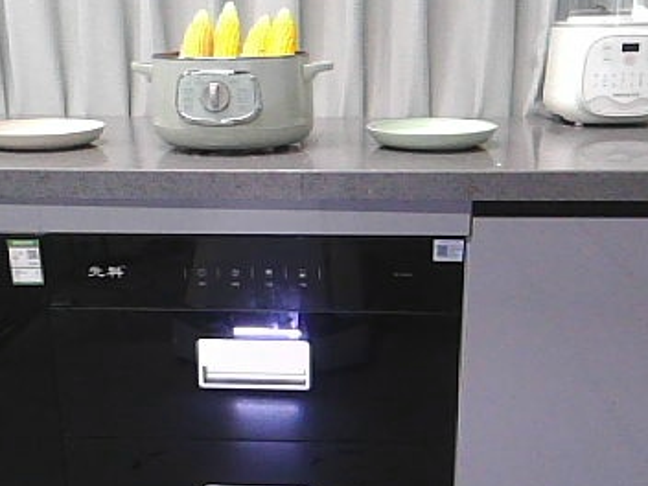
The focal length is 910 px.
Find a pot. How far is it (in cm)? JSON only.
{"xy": [249, 104], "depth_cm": 128.2}
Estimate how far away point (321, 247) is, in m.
1.25
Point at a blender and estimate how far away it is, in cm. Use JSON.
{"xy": [613, 32], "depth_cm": 151.9}
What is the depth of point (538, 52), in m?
1.73
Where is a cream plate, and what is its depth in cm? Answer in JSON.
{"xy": [28, 133], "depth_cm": 136.7}
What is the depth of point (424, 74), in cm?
175.5
